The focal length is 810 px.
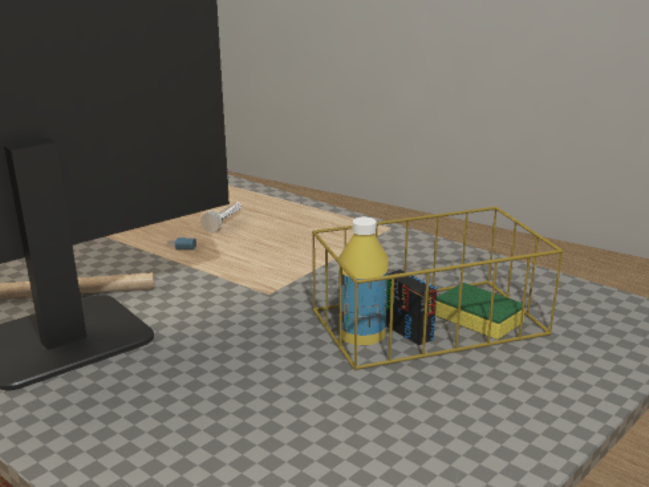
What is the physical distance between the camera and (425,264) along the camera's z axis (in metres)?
1.318

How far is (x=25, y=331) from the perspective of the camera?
3.599ft

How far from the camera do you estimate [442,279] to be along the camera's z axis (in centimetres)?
126.7

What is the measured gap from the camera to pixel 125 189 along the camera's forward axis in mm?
1081

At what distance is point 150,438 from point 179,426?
3.7 centimetres

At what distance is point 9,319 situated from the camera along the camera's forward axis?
1151 mm

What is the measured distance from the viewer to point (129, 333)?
1.089 m

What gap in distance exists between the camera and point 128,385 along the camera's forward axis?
0.988 metres

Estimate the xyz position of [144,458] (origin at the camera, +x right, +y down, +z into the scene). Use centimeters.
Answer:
(-19.5, 23.2, 85.4)

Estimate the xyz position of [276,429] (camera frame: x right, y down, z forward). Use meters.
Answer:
(-0.054, 0.211, 0.903)

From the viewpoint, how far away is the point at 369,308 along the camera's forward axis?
3.470 ft

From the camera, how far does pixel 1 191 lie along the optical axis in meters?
0.978

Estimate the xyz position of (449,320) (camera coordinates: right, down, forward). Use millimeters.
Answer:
(176, 109, 1137)
